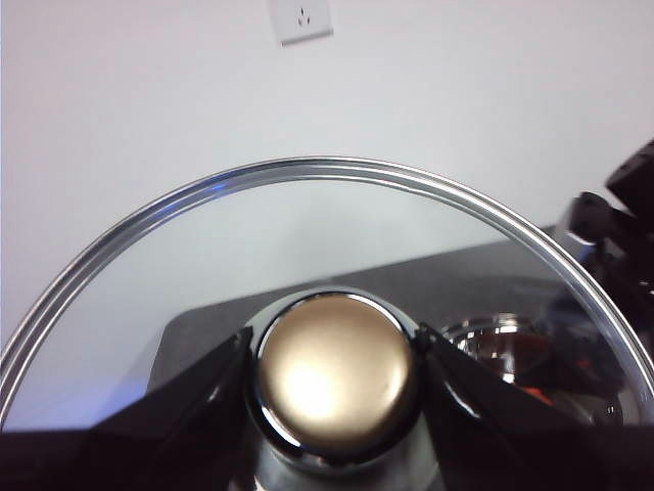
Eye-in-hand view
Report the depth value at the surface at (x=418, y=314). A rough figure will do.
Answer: 753 mm
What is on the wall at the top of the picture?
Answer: It is a wall power socket.
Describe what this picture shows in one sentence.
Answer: A clear glass pot lid with a metal rim and a round knob is held up close to the camera by dark gripper fingers, with a dark surface and a pale wall behind it.
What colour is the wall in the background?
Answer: The wall is white or pale grey.
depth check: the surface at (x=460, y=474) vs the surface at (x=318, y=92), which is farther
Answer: the surface at (x=318, y=92)
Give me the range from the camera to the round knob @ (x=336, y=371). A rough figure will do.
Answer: 108 mm
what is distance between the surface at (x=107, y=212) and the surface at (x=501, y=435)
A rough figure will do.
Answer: 854 mm
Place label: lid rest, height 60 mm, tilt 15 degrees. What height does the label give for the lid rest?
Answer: The label gives a height of 60 mm.
